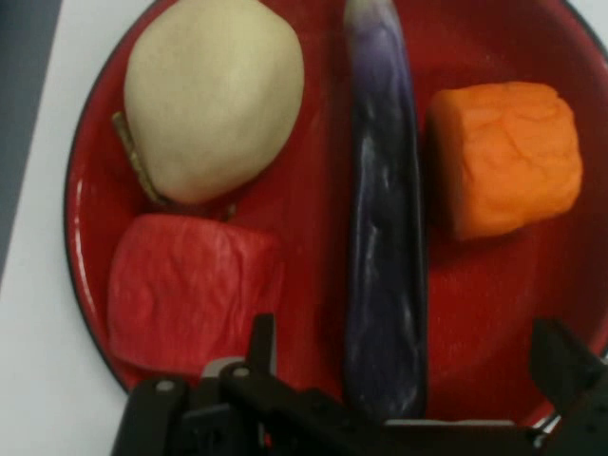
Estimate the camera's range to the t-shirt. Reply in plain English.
I can't find the t-shirt in this picture.

